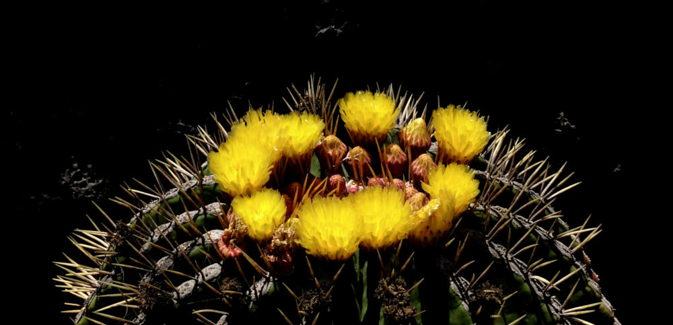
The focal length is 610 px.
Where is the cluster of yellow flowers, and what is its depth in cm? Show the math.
Location: (357, 202)
Opposite edges: (216, 178), (472, 176)
Span in the image = √((472 - 216)² + (178 - 176)²) = 256 px
Actual span ≈ 16.5 cm
Distance from the camera = focal length · actual span / span in the image = 610 · 16.5 / 256 = 39.3 cm
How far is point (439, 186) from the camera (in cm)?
39.6
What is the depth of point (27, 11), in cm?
55.8
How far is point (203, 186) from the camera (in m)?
0.432
